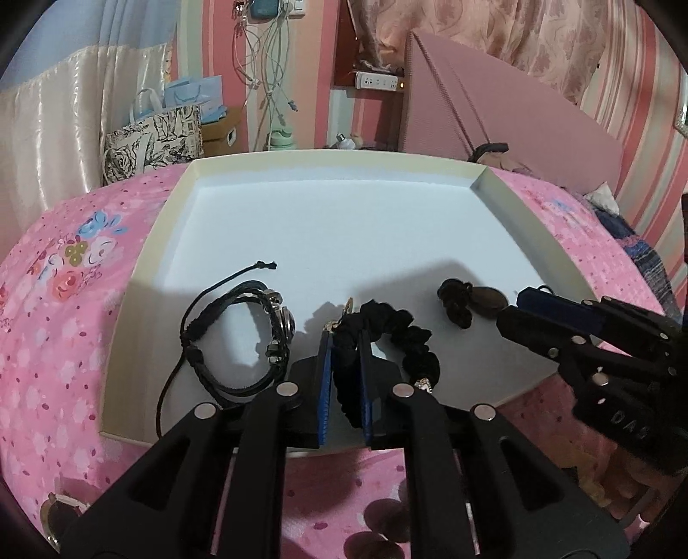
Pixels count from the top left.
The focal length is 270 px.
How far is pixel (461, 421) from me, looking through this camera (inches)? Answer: ~2.7 in
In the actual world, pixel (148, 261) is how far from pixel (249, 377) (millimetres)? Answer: ~96 mm
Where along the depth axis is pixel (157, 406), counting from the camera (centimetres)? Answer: ~10.0 cm
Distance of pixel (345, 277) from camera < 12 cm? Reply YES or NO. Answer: NO
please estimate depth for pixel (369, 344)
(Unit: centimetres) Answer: ~10.4 cm
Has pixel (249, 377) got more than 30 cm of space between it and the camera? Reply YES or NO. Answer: NO
